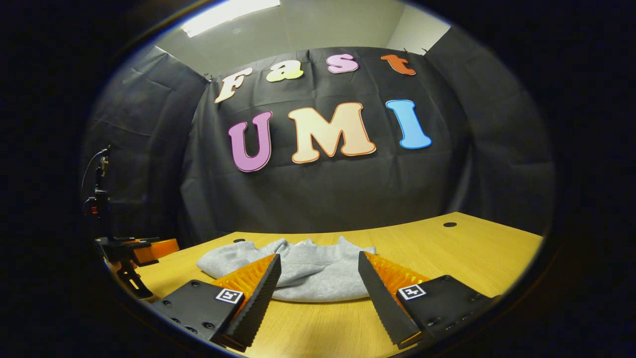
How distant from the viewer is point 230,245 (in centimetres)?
41.9

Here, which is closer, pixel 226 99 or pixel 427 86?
pixel 427 86

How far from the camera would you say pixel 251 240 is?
2.101 feet

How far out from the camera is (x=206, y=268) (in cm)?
26.9

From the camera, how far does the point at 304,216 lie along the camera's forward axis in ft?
2.376

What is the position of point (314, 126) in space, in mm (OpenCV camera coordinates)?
(-22, -300, 699)

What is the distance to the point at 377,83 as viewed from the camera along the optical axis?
0.665 meters

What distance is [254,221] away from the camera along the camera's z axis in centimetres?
77.2

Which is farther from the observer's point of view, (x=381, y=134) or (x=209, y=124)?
(x=209, y=124)

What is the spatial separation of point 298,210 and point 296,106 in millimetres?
582

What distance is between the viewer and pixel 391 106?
2.145 feet

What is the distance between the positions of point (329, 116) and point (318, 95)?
16.4 cm

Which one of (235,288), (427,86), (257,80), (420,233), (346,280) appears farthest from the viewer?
(257,80)

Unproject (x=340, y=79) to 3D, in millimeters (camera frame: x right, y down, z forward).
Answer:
(114, -639, 692)

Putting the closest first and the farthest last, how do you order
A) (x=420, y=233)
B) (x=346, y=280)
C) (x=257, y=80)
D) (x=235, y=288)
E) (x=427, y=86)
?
(x=235, y=288) → (x=346, y=280) → (x=420, y=233) → (x=427, y=86) → (x=257, y=80)

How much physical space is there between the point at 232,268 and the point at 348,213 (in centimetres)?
52.9

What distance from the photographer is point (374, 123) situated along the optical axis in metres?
0.667

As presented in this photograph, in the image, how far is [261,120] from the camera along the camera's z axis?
740 millimetres

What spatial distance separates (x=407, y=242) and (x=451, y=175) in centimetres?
50.5

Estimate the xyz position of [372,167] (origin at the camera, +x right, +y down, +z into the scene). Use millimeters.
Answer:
(233, -78, 670)

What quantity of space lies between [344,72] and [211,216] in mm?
1256

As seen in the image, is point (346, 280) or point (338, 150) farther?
point (338, 150)

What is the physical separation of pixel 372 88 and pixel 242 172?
857 mm
